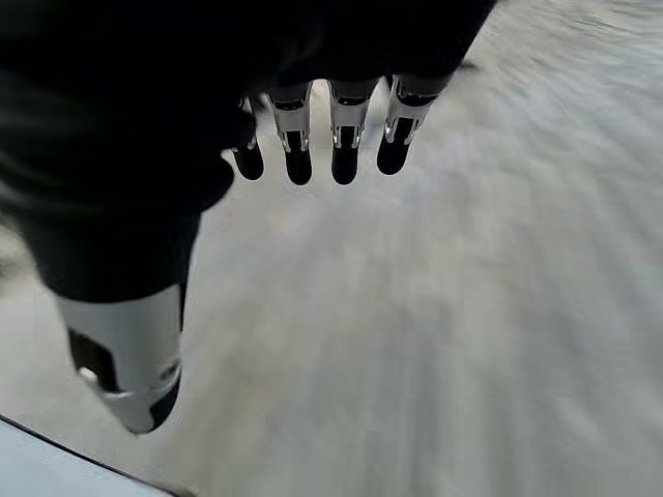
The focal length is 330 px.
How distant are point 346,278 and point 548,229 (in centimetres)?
50.3

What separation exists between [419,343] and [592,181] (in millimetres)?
671

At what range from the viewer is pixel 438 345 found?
656 millimetres

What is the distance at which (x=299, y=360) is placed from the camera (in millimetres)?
678

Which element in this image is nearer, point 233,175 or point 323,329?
point 233,175

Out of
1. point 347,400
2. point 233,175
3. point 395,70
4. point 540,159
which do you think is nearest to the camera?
point 233,175

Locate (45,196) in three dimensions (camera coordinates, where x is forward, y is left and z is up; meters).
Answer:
(0.042, 0.035, 0.009)

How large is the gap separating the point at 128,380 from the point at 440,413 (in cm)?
63.1

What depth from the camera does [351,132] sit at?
0.162 m

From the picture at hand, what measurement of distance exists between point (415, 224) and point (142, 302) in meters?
0.896

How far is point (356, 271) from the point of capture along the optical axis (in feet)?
2.669

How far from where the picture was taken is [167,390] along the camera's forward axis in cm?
7.4

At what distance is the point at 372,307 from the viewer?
0.733 m

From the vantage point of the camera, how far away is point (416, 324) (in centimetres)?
68.8

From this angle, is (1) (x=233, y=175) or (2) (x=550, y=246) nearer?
(1) (x=233, y=175)

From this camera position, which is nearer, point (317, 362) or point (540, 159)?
point (317, 362)

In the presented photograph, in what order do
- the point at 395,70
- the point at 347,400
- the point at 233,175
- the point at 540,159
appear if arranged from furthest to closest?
the point at 540,159 → the point at 347,400 → the point at 395,70 → the point at 233,175

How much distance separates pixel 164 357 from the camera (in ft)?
0.208

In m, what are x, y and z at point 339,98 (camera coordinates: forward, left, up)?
(0.135, -0.010, 0.068)

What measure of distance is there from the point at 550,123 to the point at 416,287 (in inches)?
30.05

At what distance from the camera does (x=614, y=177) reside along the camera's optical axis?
2.785 feet

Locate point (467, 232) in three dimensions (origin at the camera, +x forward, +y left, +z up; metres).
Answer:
(0.837, -0.390, 0.081)

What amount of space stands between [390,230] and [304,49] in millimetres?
853
